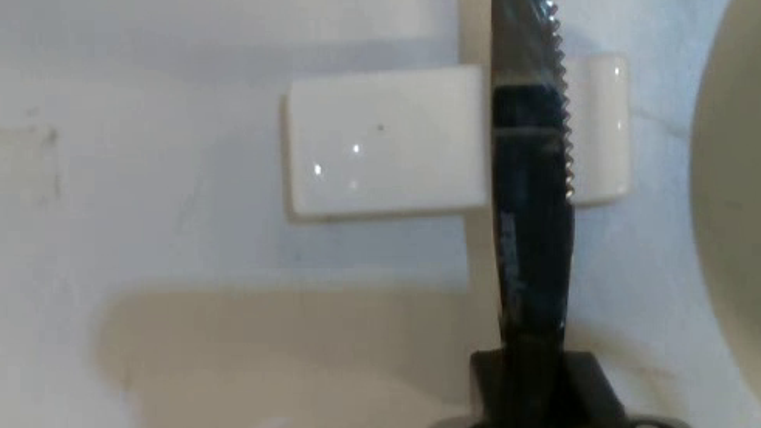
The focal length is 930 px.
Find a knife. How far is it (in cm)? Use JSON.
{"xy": [530, 134], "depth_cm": 16.7}
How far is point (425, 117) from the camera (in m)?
0.199
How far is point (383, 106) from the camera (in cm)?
20.0
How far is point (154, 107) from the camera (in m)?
0.220
